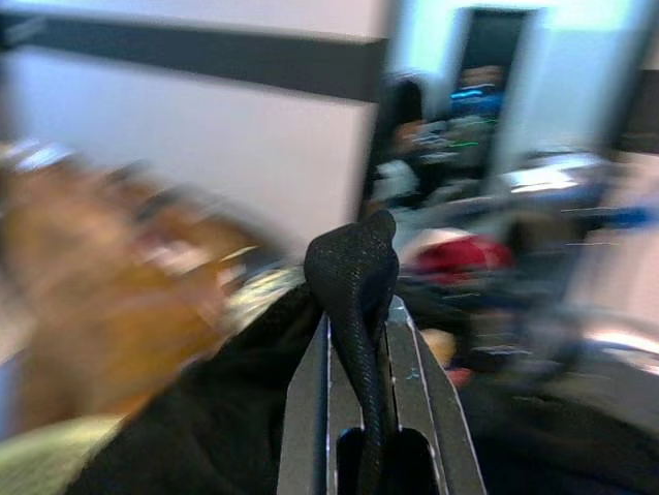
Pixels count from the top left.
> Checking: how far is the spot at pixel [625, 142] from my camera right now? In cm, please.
Approx. 80.8 cm.
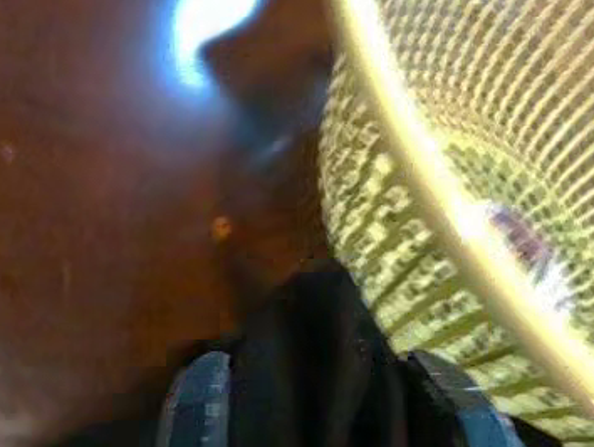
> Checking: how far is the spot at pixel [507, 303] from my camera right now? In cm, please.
Approx. 13.7 cm.
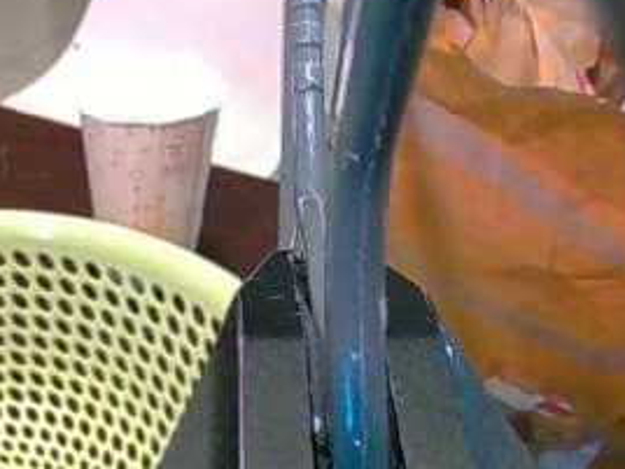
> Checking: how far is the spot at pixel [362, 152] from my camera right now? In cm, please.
Approx. 6.8 cm.
